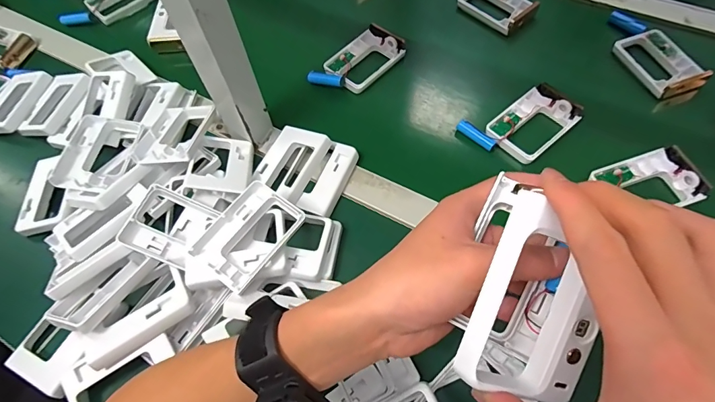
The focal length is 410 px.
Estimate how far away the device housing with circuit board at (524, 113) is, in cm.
48.5
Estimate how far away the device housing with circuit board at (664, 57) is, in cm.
51.8
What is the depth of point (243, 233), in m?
0.375
